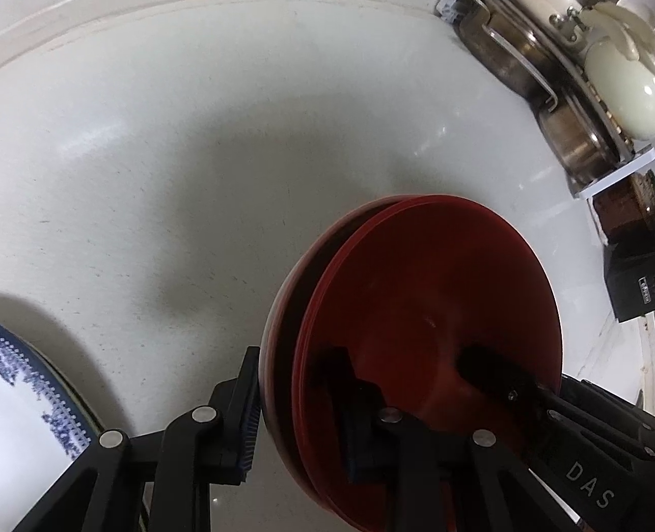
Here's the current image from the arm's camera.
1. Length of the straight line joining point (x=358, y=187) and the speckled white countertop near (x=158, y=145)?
~5.5 inches
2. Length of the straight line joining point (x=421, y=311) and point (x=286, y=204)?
~4.1 inches
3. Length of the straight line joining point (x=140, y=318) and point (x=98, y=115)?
~6.2 inches
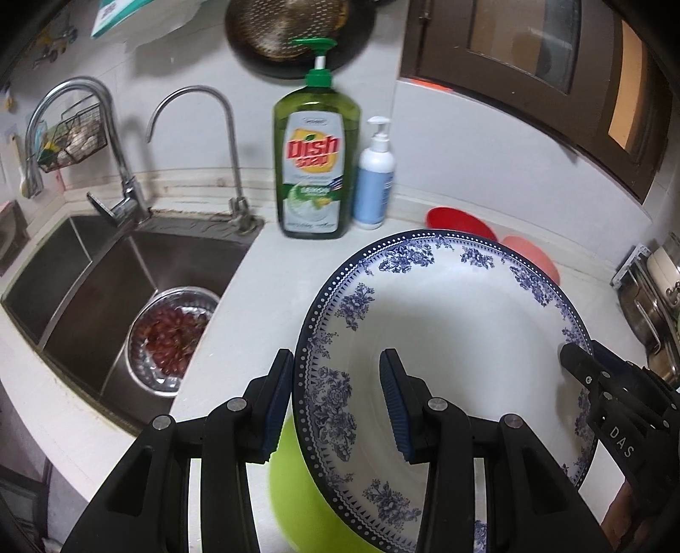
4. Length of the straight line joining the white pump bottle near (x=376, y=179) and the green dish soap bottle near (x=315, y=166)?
~3.8 inches
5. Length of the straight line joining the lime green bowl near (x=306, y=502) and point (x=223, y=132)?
~21.1 inches
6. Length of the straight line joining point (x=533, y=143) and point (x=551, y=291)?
~12.9 inches
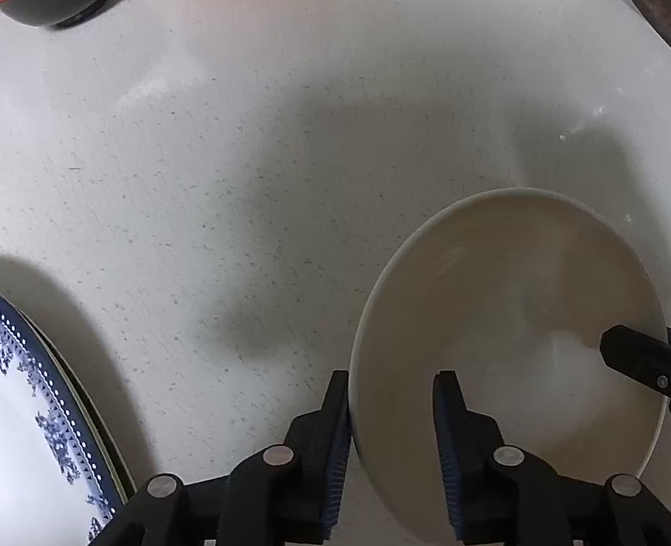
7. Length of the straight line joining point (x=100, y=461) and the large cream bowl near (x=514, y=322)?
~6.9 inches
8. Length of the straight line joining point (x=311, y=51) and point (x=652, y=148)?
~10.1 inches
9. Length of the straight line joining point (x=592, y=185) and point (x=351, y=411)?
~7.8 inches
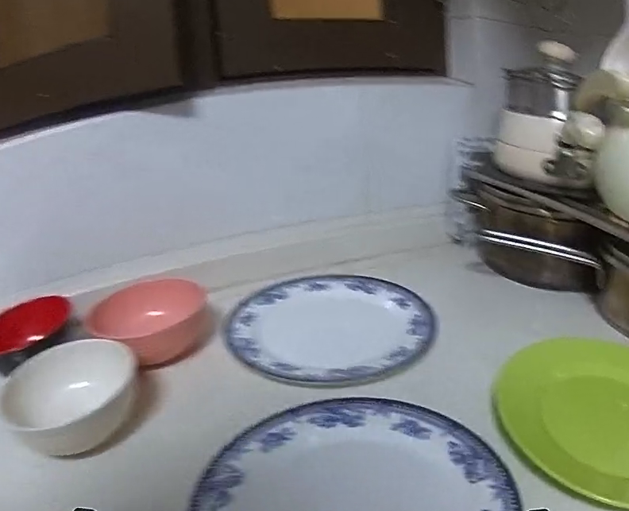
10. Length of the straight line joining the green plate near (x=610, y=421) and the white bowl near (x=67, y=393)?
~19.1 inches
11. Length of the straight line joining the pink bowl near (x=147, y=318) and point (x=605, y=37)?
~25.5 inches
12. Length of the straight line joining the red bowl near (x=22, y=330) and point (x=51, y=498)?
~9.6 inches
